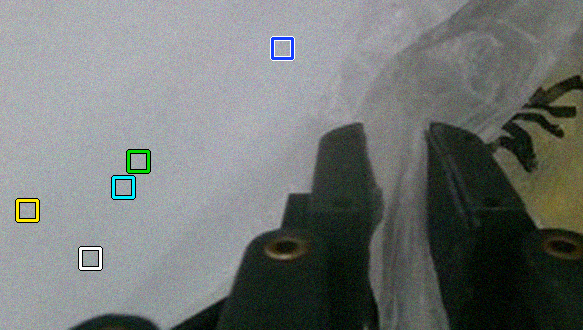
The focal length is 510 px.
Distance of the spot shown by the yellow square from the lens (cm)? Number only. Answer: 24.8
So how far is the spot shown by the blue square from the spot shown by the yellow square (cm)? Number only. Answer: 16.7
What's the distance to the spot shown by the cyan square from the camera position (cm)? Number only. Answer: 25.6
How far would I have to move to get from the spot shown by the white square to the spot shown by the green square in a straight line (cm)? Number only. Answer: 5.5
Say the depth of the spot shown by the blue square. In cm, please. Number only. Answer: 32.6
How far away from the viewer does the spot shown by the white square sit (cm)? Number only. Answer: 23.2
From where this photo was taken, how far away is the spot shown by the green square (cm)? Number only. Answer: 26.7
